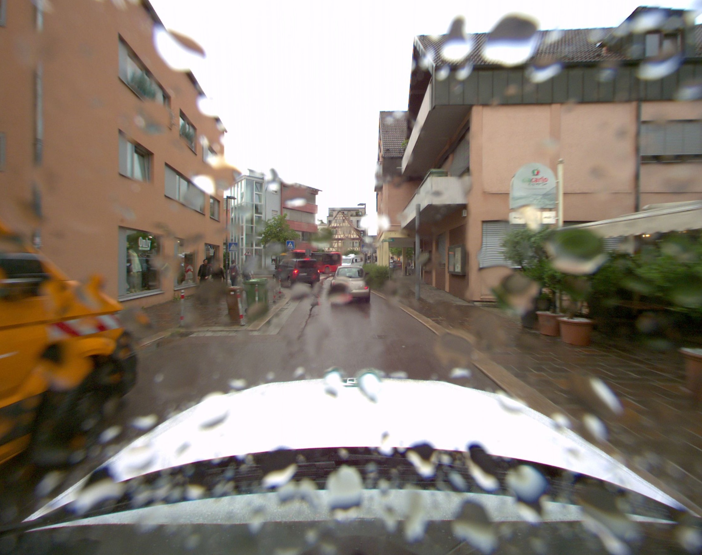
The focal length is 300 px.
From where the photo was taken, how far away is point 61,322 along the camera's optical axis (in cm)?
234

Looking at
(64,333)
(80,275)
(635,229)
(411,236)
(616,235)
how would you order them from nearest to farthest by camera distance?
1. (64,333)
2. (80,275)
3. (635,229)
4. (616,235)
5. (411,236)

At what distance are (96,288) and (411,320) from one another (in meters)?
6.96

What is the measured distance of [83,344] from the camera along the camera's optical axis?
2484 mm

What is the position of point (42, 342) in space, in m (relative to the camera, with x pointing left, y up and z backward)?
(2.31, -0.47, -2.27)

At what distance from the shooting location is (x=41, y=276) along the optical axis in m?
2.09

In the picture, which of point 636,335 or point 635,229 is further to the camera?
point 636,335

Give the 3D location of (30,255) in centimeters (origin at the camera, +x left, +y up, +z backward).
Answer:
(228, 16, -212)

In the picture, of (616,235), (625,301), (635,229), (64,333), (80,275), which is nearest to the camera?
(64,333)

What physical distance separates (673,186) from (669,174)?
0.44 meters

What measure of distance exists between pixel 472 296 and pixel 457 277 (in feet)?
6.16

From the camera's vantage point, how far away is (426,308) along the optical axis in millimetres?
9912

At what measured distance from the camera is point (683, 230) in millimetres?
3847

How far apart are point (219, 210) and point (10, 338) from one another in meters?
19.0

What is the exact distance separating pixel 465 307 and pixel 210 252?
16629 millimetres

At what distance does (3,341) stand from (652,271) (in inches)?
244

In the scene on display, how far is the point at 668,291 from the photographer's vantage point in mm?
3635

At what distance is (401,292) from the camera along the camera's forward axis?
14877 millimetres

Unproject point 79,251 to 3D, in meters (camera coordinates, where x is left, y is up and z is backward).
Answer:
(2.22, 0.21, -2.45)

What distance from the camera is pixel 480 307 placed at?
1082cm

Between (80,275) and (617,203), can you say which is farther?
(617,203)

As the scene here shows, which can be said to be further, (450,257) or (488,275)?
(450,257)

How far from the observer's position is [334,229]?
70581mm
